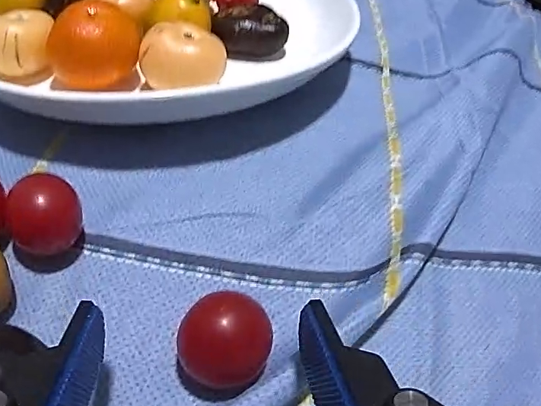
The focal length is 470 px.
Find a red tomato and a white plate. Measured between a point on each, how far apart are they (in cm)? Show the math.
Red tomato: pixel (223, 346), depth ≈ 12.6 cm
White plate: pixel (320, 12), depth ≈ 28.6 cm
Difference in the image plane ≈ 17.7 cm
Depth difference = 28.6 − 12.6 = 16.0 cm
Distance = √(difference in the image plane² + depth difference²) = √(17.7² + 16.0²) = 23.9 cm
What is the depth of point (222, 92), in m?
0.18
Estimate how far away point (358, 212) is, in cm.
18.5
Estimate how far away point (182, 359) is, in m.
0.13
